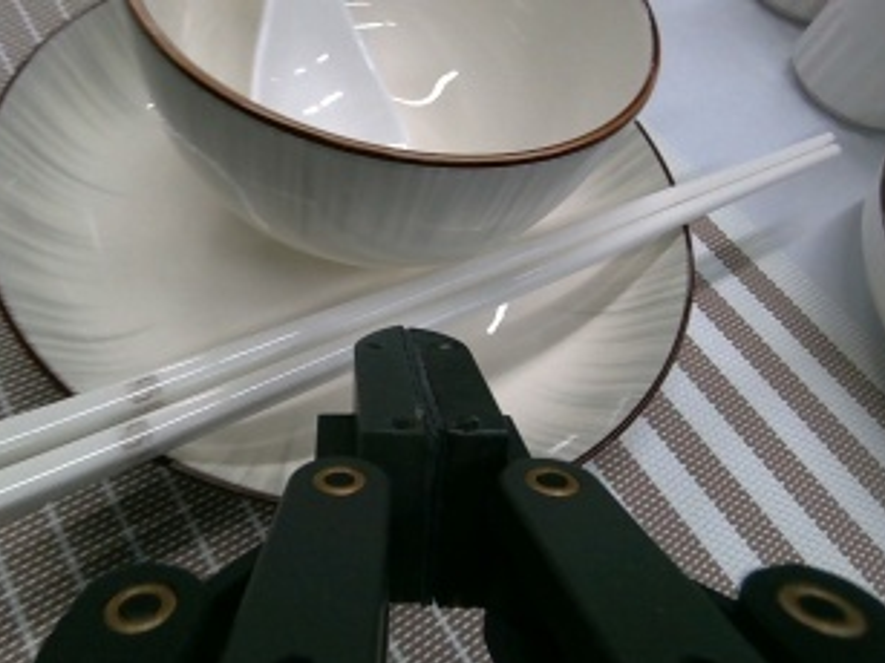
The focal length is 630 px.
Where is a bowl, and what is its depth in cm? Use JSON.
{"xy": [514, 82], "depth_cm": 17.6}
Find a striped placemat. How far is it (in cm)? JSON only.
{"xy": [776, 465], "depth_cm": 17.4}
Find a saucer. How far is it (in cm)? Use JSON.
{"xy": [134, 272], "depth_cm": 16.3}
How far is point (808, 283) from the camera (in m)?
0.211
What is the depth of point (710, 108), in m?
0.251
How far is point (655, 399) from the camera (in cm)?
17.9
